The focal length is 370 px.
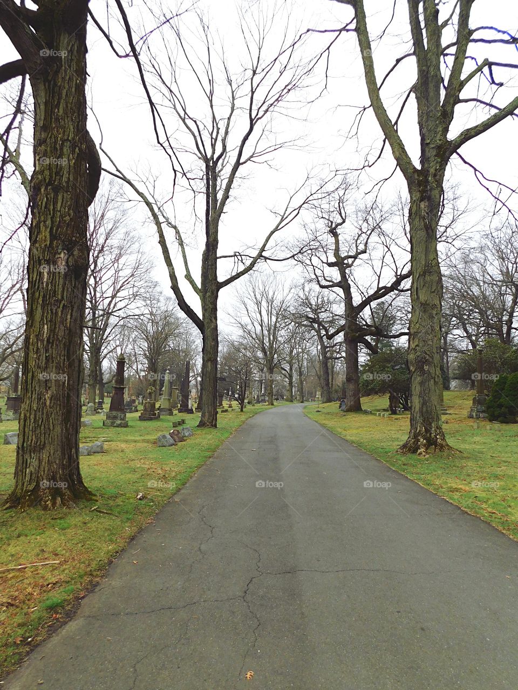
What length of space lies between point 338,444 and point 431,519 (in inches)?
264

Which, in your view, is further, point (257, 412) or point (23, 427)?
point (257, 412)

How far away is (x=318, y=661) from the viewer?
212 centimetres

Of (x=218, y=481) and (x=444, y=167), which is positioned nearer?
(x=218, y=481)

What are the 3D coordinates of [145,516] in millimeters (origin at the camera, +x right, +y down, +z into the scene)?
(-1385, 2095, 4570)

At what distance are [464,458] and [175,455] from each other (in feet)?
21.3

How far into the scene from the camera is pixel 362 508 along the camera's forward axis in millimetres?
5051

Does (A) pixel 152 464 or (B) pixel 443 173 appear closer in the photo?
(A) pixel 152 464

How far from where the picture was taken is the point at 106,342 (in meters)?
32.4

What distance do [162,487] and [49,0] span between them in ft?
21.8

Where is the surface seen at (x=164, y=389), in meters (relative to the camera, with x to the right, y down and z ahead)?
(-6.69, 3.16, 26.64)

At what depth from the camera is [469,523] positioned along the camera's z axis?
177 inches

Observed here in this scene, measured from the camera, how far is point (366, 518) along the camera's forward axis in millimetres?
4621

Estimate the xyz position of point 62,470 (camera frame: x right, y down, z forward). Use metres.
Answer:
(-2.28, 1.46, 4.35)

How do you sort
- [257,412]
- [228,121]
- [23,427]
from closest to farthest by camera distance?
[23,427] < [228,121] < [257,412]

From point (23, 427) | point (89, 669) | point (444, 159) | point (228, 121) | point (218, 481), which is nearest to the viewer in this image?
point (89, 669)

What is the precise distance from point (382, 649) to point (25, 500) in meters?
3.86

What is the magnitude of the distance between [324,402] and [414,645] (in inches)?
1744

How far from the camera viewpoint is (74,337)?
4543mm

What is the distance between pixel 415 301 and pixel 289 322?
28550 mm

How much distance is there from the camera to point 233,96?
15.0m

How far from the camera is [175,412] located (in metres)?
27.2

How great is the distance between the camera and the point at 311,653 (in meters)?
2.19
